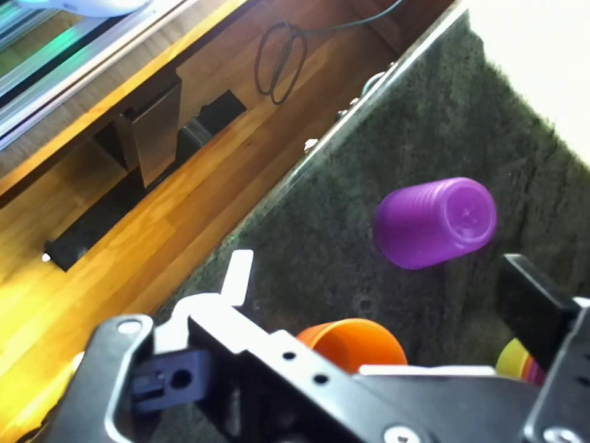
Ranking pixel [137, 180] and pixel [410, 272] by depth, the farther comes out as pixel [137, 180].
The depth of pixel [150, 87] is 55.7 cm.
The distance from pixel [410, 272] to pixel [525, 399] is 33.0 cm.
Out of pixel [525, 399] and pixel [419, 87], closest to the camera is pixel [525, 399].
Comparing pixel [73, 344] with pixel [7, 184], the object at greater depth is pixel [73, 344].
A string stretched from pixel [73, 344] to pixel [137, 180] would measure 47.8 cm.
